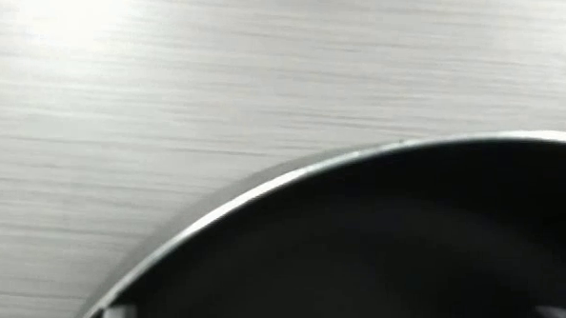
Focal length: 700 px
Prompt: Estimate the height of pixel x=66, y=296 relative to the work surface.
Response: Its height is 0.000 metres.

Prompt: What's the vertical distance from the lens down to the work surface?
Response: It's 0.261 metres up.

